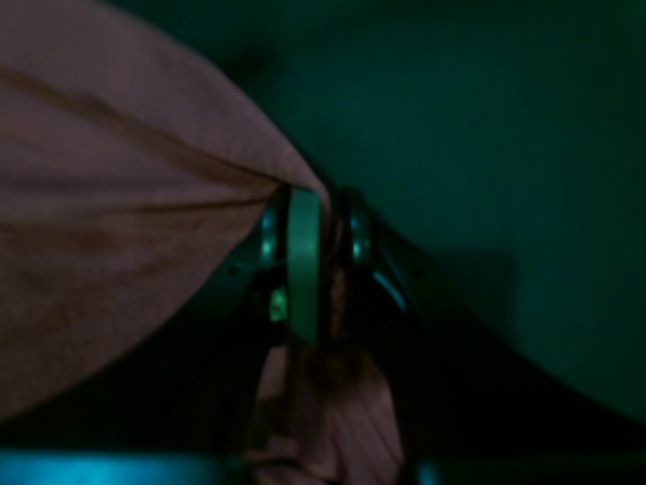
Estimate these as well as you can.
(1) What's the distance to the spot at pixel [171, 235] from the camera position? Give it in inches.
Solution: 5.1 in
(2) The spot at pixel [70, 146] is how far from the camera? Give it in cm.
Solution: 12.7 cm
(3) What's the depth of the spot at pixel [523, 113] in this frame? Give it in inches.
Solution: 5.3 in
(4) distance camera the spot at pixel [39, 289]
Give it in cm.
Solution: 13.6 cm
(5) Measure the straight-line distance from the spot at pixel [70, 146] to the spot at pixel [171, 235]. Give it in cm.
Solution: 4.6 cm
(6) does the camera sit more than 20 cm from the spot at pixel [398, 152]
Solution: Nope
